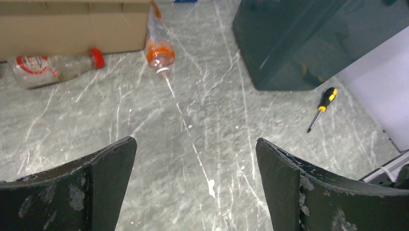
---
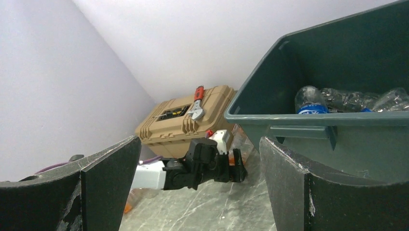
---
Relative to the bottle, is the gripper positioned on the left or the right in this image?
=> left
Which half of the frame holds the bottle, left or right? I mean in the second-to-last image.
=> left
